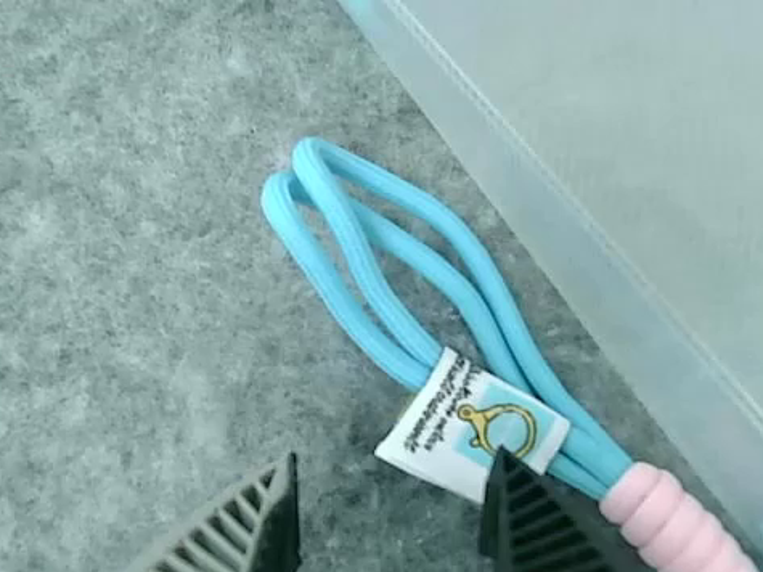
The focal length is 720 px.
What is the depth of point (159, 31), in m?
0.188
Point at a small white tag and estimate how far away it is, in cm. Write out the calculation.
Pixel: (465, 413)
Opposite edges: (445, 487), (506, 383)
Size in the image = sqrt((506 - 445)^2 + (487 - 383)^2) = 121 px
Real size: about 2.5 cm
Distance = focal length * real size / size in the image = 720 * 2.5 / 121 = 14.9 cm
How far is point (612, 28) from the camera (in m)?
0.179
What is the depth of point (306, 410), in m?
0.156
